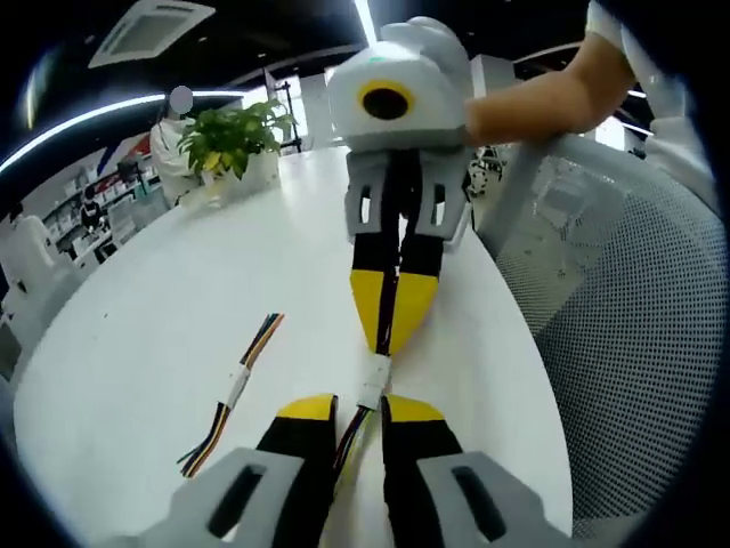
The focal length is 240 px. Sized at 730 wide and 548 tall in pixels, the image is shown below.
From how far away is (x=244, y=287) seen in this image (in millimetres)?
252

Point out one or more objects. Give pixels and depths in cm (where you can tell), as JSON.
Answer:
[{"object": "white counter", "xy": [148, 344]}, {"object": "white JST connector", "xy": [374, 383], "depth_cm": 12.2}]

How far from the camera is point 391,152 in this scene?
0.462 ft

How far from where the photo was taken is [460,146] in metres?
0.125

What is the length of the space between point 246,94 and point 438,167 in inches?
238.27

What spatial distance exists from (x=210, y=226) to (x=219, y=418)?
19.33 inches

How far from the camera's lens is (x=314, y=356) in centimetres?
16.9

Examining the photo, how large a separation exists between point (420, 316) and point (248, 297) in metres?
0.188

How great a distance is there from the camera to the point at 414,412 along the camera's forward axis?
0.283 feet

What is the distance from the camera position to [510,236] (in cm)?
25.8

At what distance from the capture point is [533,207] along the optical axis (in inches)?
8.82

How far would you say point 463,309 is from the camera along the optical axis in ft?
0.616

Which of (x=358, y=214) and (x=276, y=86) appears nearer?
(x=358, y=214)

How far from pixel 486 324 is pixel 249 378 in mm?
187

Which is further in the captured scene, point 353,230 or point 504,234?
point 504,234

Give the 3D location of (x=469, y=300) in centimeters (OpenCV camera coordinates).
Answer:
(9.3, 1.6, 19.6)

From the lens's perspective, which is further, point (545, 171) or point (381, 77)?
point (545, 171)

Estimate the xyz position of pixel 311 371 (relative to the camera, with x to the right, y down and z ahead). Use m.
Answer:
(-0.036, 0.062, 0.158)
